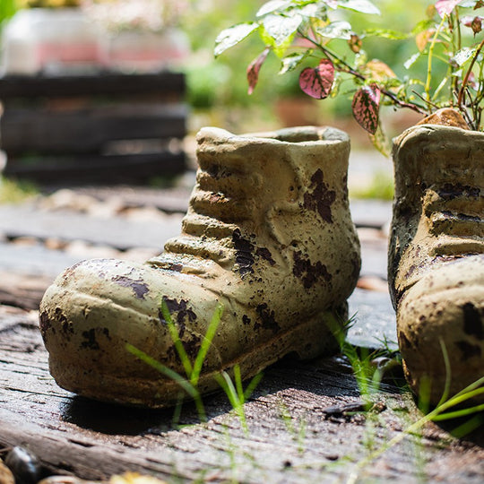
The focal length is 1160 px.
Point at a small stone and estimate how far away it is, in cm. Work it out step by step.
Location: (445, 118)
Edges: (419, 121), (464, 119)
Apparent size = √((464 − 419)² + (121 − 119)²) = 45 px
Real size ≈ 3.3 cm
Distance from the camera = focal length × real size / apparent size = 1160 × 3.3 / 45 = 85.1 cm
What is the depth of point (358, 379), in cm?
82.1
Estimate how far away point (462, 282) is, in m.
0.713
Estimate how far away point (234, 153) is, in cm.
81.9
